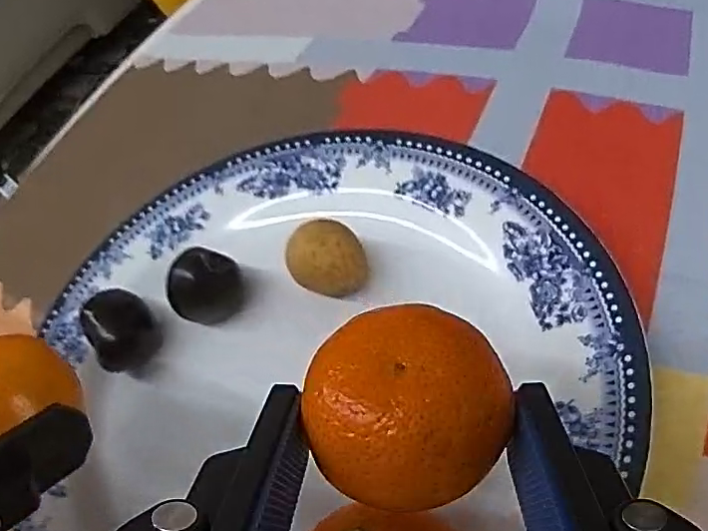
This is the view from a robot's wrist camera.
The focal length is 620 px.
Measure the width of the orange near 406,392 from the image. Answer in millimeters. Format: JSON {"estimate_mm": 38}
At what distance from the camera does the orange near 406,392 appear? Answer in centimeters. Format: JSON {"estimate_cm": 10.3}
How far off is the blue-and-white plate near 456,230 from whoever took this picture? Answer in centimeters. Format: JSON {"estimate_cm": 21.5}
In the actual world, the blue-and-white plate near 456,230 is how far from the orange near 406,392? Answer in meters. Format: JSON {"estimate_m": 0.117}
